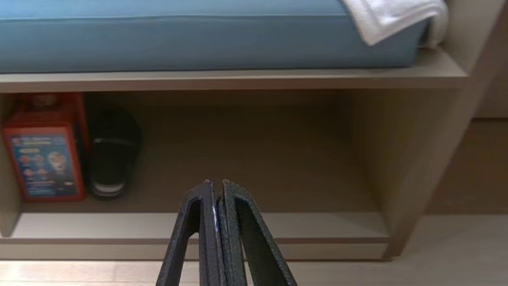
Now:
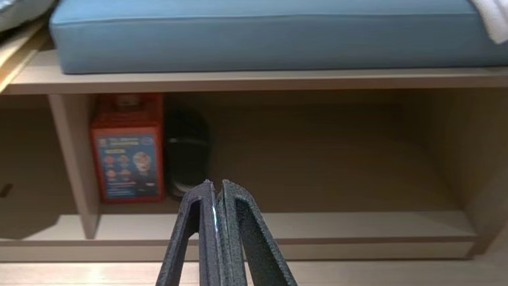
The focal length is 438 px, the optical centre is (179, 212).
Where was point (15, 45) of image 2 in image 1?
out of view
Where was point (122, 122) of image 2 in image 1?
[34, 122]
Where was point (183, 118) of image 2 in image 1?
[111, 118]
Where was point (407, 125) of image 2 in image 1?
[340, 127]
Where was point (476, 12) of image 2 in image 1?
[348, 14]
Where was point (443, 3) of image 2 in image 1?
[317, 4]
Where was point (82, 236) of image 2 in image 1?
out of view
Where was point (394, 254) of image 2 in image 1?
[311, 255]
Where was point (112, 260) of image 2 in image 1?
[32, 258]
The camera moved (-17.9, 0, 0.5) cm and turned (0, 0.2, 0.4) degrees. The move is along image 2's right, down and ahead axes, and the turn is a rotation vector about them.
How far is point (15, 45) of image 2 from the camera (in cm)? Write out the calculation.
Match in image 1: out of view, so can't triangulate
Estimated depth ≈ 67.8 cm
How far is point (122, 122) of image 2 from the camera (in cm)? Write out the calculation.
Match in image 1: (34, 122)
Lens distortion: small
Without the rotation = (34, 122) rotated by (0, -0.2, -0.4) degrees = (32, 123)
Parallax in x = 32 - 122 = -90 px
Pixels from centre = 32 - 179 = -147 px
Depth = (focal length · move right - pixels from centre · move ahead) / parallax = (438 · (-17.9) - (-147) · 0.5) / (-90) = (-7840.2 - (-73.5)) / (-90) = -7766.7 / (-90) = 86.3 cm
